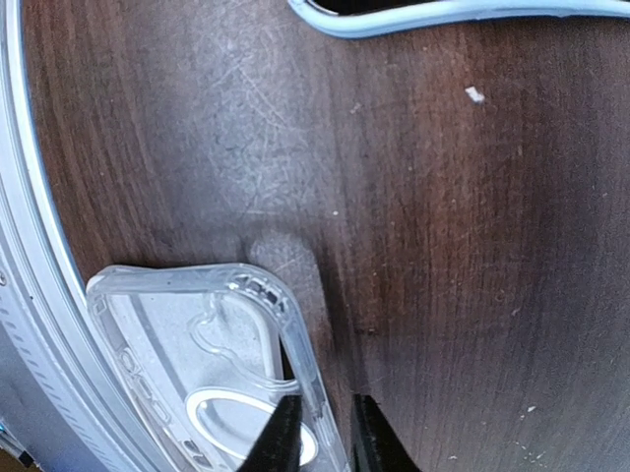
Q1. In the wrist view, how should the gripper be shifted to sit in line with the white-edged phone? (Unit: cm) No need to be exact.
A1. right by 0; up by 10

